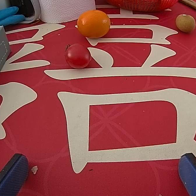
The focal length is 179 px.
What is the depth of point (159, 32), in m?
0.207
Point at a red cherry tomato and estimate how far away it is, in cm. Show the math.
Location: (78, 56)
Edge pixels: (66, 60), (89, 52)
Apparent size = sqrt((89 - 66)**2 + (60 - 52)**2) = 24 px
True size ~ 2.2 cm
Depth = focal length * true size / apparent size = 179 * 2.2 / 24 = 16.4 cm
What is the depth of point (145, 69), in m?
0.165
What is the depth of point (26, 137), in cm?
12.4
